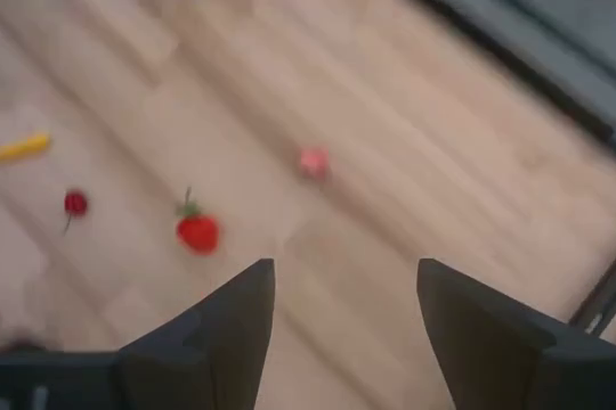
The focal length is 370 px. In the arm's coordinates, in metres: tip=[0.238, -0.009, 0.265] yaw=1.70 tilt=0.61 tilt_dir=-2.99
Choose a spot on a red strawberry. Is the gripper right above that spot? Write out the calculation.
Red strawberry: pixel (196, 231)
Spot straight below the gripper: (329, 290)
Offset right in the image ≈ -0.134 m
Offset up in the image ≈ 0.056 m
Image right, in the arm's axes = (cos(yaw), sin(yaw)) = (cos(1.70), sin(1.70)) = (-0.129, 0.992)
Image up, in the arm's axes = (-sin(yaw), cos(yaw)) = (-0.992, -0.129)
Move = offset right × image right + offset up × image up = -0.134 × (-0.129, 0.992) + 0.056 × (-0.992, -0.129) = (-0.038, -0.140) m
New position = tip + move = (0.238, -0.009) + (-0.038, -0.140) = (0.200, -0.149) m
Length of the move = √((-0.038)² + (-0.140)²) = 0.145 m
Lined up (within 0.02 m)? 0.145 ≥ 0.02, so no
